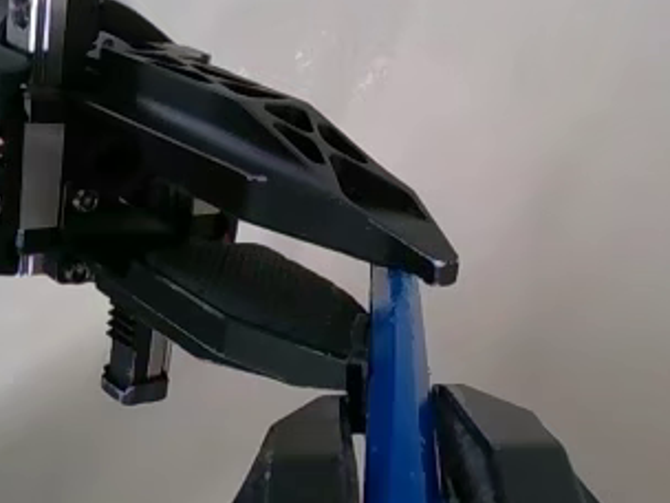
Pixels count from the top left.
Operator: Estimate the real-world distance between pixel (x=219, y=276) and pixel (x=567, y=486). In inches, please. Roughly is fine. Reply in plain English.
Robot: The vector from pixel (x=219, y=276) to pixel (x=567, y=486) has a length of 3 inches.
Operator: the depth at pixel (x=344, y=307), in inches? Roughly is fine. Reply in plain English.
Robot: The range from the camera to pixel (x=344, y=307) is 5 inches.
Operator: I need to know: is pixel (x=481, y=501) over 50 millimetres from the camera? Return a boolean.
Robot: True
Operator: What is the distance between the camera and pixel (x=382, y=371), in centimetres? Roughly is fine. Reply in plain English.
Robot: From where the picture was taken, pixel (x=382, y=371) is about 10 centimetres away.
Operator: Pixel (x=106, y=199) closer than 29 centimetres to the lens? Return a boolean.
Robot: True
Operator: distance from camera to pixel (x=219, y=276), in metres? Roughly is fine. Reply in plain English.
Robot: In camera coordinates, pixel (x=219, y=276) has a depth of 0.14 metres.
